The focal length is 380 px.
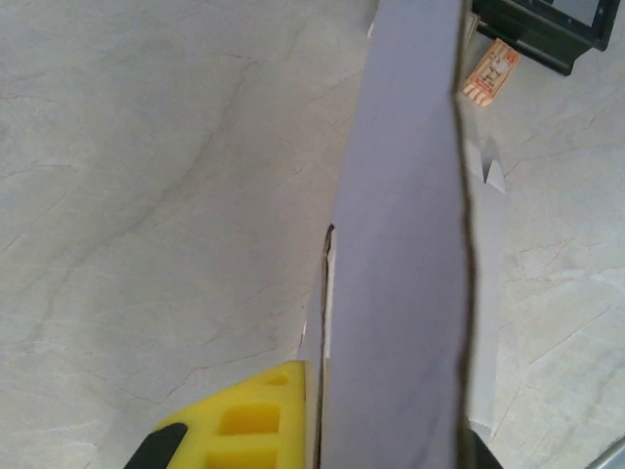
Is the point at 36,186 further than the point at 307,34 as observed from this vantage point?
No

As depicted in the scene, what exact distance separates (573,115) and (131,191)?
0.413 meters

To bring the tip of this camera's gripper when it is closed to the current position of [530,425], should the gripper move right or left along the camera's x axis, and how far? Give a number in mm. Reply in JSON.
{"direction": "right", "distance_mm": 184}

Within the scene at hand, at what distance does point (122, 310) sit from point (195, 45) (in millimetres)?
226

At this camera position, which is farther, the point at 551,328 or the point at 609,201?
the point at 609,201

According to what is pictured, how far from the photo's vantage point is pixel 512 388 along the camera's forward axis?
12.46 inches

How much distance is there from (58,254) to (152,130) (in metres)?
0.119

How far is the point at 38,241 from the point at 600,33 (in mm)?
499

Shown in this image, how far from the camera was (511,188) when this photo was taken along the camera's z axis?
0.348 metres

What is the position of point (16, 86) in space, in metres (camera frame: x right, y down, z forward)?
(-0.228, -0.117, 0.298)

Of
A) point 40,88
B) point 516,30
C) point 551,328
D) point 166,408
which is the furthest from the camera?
point 516,30

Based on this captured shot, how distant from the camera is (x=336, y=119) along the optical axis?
33.3 centimetres

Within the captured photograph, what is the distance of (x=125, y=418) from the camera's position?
10.66 inches

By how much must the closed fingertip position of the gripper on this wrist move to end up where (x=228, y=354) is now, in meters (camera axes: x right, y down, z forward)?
(-0.060, 0.054, 0.196)

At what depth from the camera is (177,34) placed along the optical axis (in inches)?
12.78

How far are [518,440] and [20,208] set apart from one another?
0.430 m

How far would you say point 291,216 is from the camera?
1.027ft

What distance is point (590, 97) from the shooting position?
0.378 metres

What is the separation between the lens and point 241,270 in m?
0.300

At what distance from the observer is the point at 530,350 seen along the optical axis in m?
0.324

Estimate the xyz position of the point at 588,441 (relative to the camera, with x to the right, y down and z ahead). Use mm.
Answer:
(236, 172, 318)

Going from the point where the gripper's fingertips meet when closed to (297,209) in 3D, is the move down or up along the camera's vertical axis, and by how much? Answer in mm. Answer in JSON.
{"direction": "up", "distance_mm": 57}

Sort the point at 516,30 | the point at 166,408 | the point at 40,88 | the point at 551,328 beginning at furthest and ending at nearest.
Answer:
the point at 516,30, the point at 551,328, the point at 40,88, the point at 166,408

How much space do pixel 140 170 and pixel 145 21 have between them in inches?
5.19

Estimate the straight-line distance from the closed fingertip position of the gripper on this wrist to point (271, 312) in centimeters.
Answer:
20.9

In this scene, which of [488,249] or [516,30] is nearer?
[488,249]

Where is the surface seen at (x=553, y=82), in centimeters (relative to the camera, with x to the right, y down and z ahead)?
(24.3, -15.1, 37.4)
